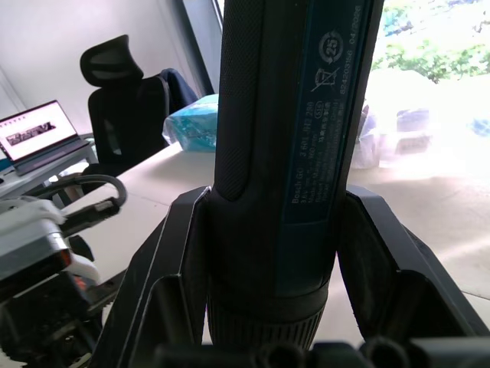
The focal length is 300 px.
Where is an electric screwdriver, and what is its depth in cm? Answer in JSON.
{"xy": [296, 57], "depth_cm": 5.8}
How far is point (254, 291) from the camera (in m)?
0.079
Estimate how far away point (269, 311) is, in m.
0.080
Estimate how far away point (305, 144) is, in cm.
6.3
